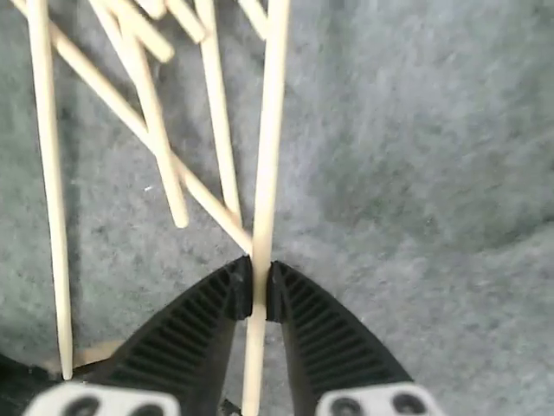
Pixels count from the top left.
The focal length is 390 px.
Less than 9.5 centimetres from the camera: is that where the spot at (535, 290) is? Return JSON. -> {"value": false}
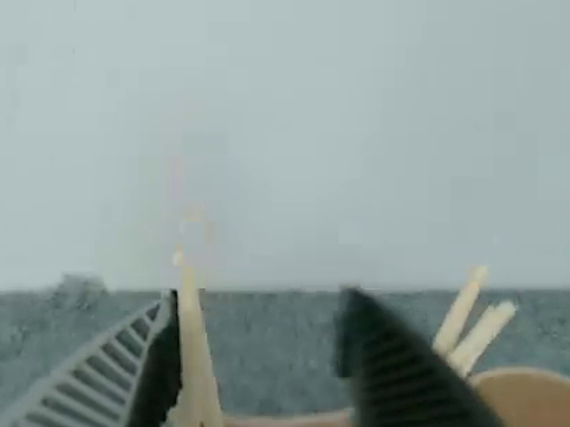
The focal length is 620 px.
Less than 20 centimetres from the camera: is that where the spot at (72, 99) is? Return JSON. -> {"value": false}
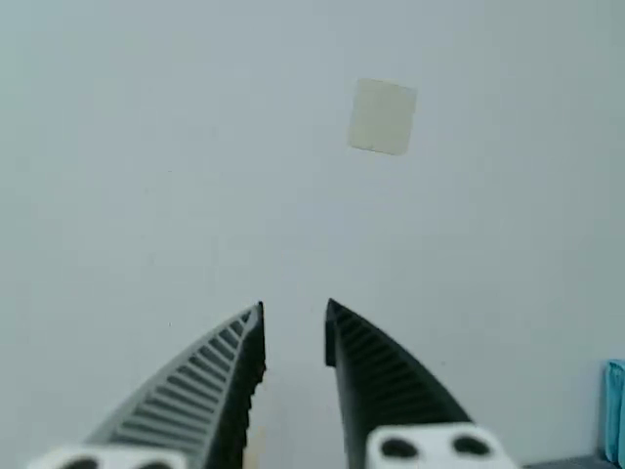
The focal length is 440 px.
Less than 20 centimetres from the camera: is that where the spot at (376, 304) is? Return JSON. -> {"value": false}
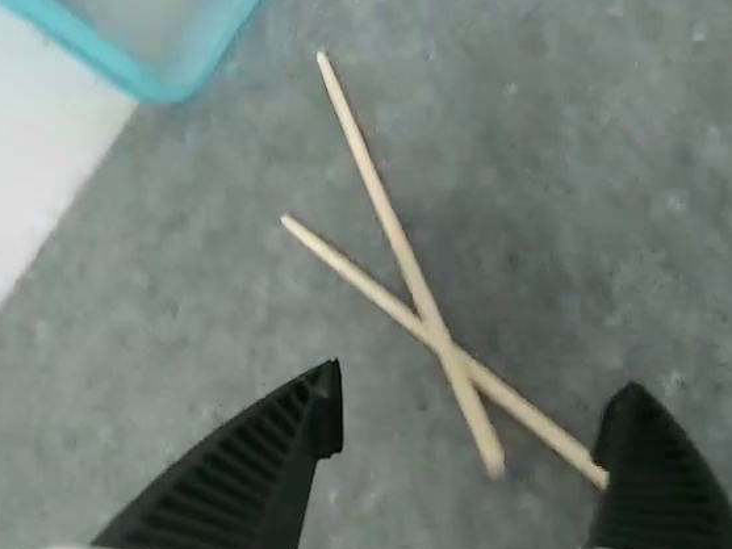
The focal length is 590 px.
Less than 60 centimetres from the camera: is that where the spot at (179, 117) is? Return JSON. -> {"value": true}
